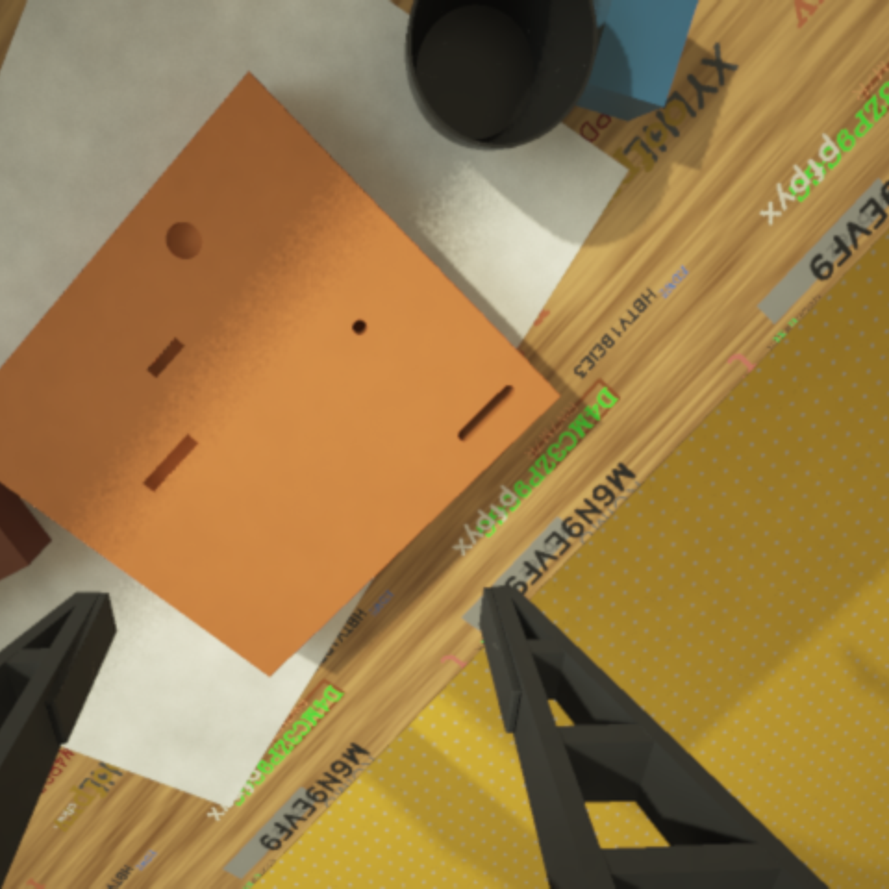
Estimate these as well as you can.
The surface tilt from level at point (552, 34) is 77°.
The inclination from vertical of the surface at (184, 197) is 90°.
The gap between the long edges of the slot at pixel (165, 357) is 0.005 m.
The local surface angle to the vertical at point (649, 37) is 90°.
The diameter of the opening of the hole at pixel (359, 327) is 0.006 m.
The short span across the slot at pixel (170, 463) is 0.006 m.
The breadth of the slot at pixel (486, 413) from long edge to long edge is 0.005 m.
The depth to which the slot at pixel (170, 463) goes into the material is 0.005 m.
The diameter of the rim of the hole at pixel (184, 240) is 0.013 m.
